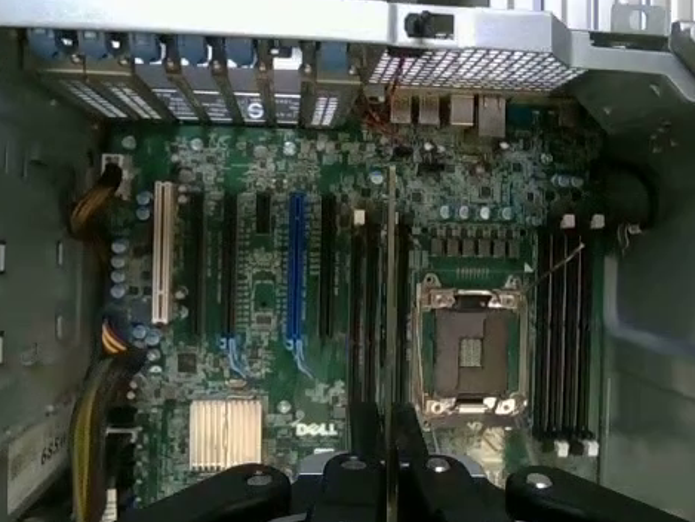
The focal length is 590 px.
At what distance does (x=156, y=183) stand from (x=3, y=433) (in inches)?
6.30

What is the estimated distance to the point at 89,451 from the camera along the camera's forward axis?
0.282 m

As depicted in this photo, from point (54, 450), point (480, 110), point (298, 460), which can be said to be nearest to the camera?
point (54, 450)

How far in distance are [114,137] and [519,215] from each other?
26.4cm

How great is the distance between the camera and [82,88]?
0.902 feet

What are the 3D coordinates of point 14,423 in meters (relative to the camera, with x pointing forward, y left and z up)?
(0.257, 0.148, -0.072)

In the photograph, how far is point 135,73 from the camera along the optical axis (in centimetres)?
25.8

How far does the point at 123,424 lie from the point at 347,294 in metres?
0.161

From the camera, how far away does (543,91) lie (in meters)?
0.346

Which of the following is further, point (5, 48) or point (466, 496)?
point (5, 48)

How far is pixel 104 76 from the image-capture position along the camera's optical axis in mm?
255

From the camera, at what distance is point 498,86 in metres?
0.342

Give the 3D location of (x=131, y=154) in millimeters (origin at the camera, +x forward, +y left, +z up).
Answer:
(358, 135, 66)

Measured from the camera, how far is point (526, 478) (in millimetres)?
103

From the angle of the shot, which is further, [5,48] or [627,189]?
[627,189]

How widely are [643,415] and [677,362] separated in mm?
49

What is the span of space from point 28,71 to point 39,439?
17.5cm

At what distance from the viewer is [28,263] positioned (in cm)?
26.6

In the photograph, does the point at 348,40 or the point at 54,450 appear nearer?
the point at 348,40

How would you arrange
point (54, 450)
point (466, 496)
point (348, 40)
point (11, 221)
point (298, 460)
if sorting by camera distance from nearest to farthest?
point (466, 496)
point (348, 40)
point (11, 221)
point (54, 450)
point (298, 460)

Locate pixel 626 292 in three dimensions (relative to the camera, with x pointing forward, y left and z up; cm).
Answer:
(37.6, -17.9, -2.0)

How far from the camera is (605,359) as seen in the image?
391mm

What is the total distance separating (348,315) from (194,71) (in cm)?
18.1
